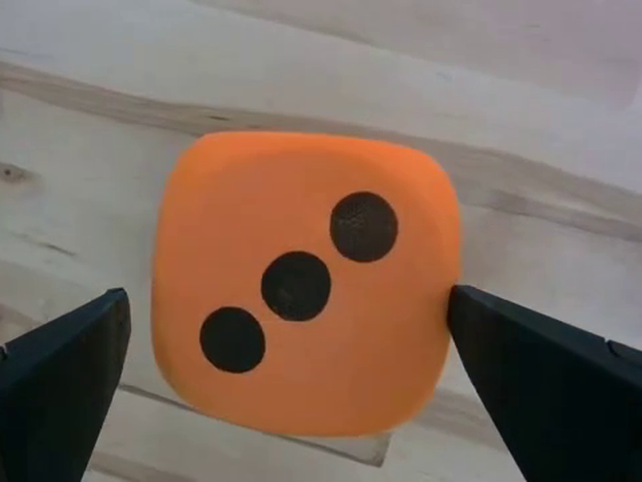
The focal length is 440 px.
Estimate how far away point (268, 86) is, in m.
0.186
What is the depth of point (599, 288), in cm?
17.9
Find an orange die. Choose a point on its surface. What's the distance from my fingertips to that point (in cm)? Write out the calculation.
Where the fingertips would meet: at (303, 312), depth: about 10.9 cm
Orange die: at (308, 267), depth: about 11.0 cm
Forward = object depth - fingertip depth = 11.0 - 10.9 = 0.1 cm
Right of the fingertips: about 0.1 cm
Down from the fingertips: about -1.1 cm
Distance = sqrt(forward^2 + right^2 + down^2) = sqrt(0.1^2 + 0.1^2 + (-1.1)^2) = 1.1 cm
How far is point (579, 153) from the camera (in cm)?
17.6
